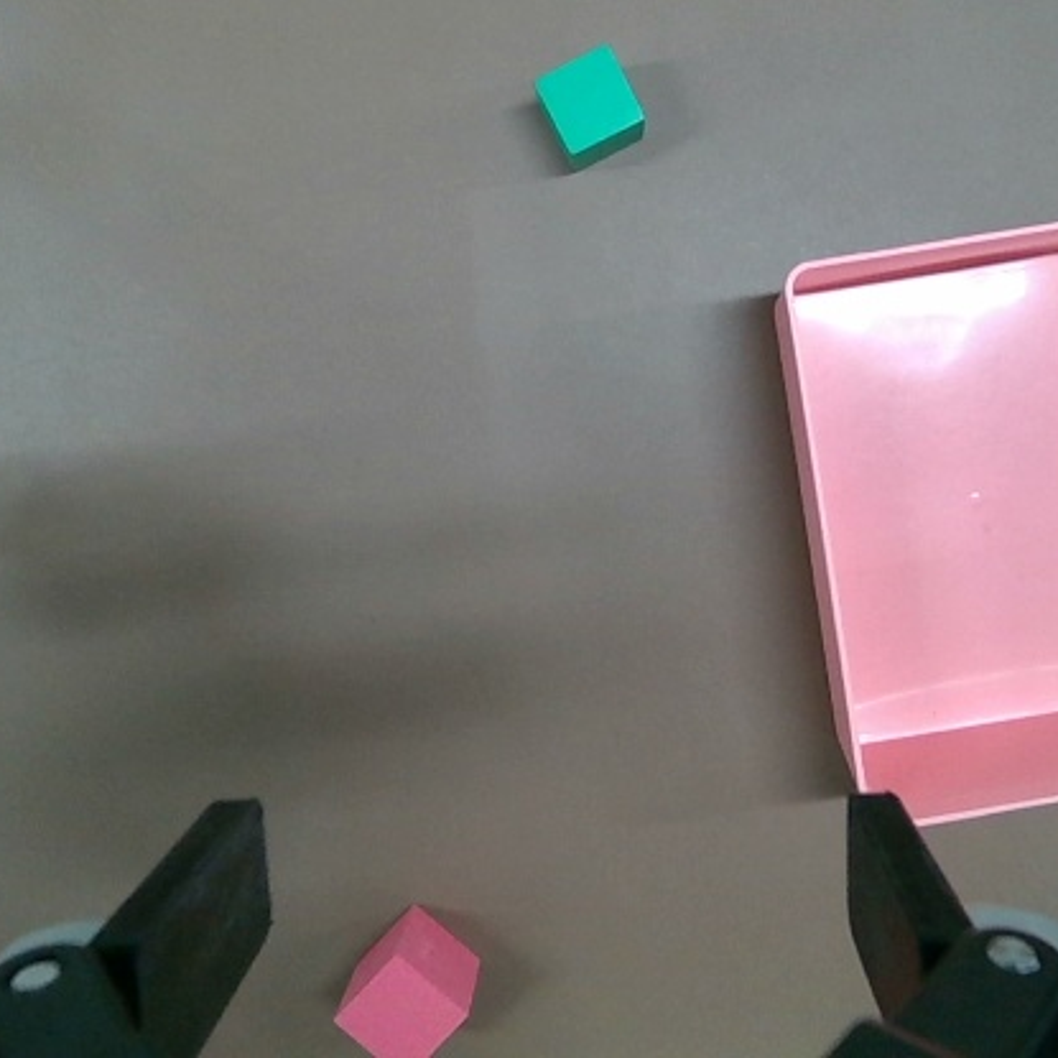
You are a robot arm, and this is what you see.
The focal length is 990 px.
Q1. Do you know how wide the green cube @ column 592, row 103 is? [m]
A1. 0.050 m

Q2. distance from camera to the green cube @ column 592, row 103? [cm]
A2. 57.0 cm

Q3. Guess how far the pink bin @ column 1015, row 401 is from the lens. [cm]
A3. 62.8 cm

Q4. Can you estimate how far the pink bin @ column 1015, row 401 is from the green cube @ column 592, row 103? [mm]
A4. 323 mm

